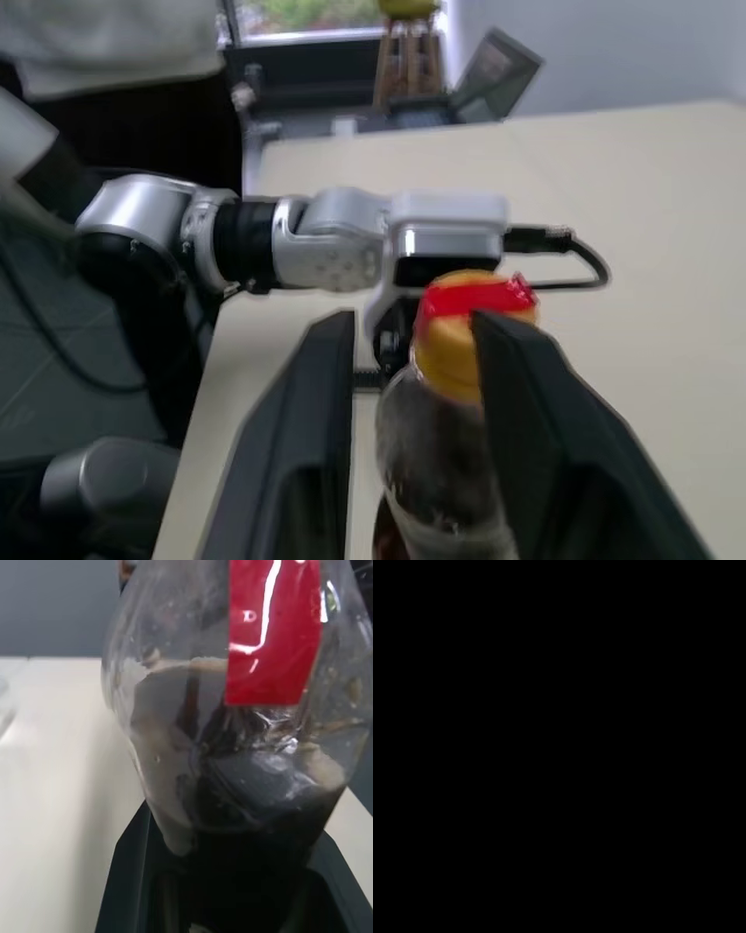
Need the closer of the spot at pixel (38, 463) and the yellow-and-red cap at pixel (445, 347) to the camera. Answer: the yellow-and-red cap at pixel (445, 347)
Quick one: the spot at pixel (422, 257) nearer the lens than the spot at pixel (89, 535)? Answer yes or no. Answer: yes
need distance the spot at pixel (38, 463) to the spot at pixel (27, 167) Answer: 243 millimeters
Which lies at a shorter distance from the camera: the spot at pixel (413, 212) or the spot at pixel (27, 167)? Answer: the spot at pixel (413, 212)
how far away is the spot at pixel (403, 281) from the camera in this shot Answer: 220 millimeters
How far is the spot at pixel (473, 230) from me, looking through this camera? Answer: 213 millimeters
